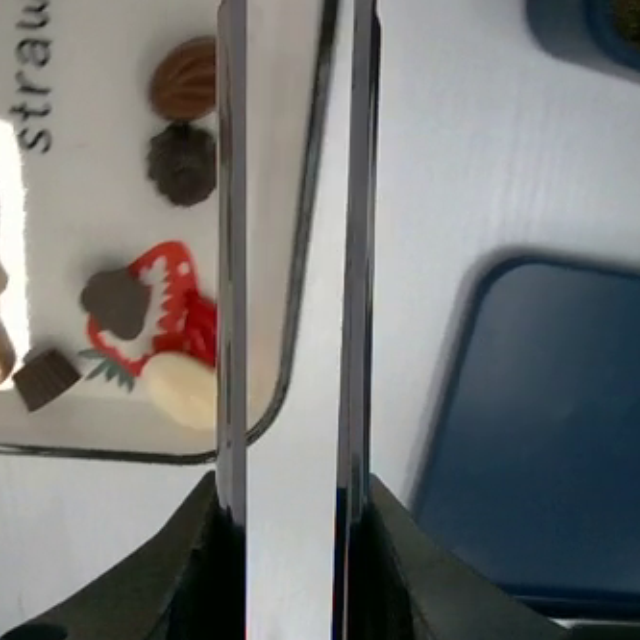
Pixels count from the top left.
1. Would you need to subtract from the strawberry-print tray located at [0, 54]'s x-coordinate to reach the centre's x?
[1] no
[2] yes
[1] no
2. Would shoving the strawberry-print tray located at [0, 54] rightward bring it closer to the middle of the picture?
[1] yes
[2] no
[1] yes
